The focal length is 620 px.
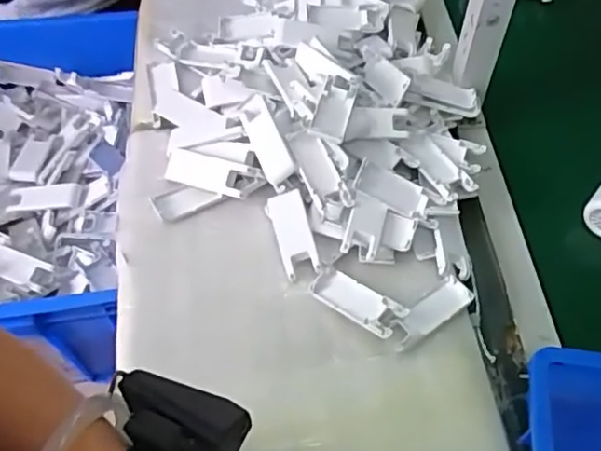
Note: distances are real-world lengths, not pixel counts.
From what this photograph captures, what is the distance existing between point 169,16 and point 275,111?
0.285 m

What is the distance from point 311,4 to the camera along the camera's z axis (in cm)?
85.4

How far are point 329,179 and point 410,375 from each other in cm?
22.5

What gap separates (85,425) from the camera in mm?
346

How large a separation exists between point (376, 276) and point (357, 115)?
0.623ft

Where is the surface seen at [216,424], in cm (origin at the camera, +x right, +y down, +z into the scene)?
(-4.3, 10.3, 32.7)

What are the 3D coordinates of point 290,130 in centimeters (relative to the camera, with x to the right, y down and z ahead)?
(-1.1, -10.8, 71.2)

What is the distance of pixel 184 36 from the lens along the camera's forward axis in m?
0.857

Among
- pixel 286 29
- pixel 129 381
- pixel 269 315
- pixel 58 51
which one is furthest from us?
pixel 58 51

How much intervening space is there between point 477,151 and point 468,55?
121 mm

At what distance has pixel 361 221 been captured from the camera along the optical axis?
2.215ft

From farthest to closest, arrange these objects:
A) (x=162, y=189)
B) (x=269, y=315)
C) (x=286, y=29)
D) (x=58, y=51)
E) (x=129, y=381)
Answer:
1. (x=58, y=51)
2. (x=286, y=29)
3. (x=162, y=189)
4. (x=269, y=315)
5. (x=129, y=381)

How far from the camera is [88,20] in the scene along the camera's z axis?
1012 millimetres

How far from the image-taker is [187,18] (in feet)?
2.954

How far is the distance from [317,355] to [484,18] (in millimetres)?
420

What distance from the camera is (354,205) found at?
0.676 m

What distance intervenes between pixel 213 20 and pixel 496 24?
1.300ft

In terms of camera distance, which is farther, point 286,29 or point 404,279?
point 286,29

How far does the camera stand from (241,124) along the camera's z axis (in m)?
0.730

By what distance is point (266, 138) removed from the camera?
715 mm

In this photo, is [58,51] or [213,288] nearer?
[213,288]

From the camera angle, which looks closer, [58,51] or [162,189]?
[162,189]

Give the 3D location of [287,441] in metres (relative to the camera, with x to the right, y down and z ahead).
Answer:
(-0.012, 0.197, 0.569)
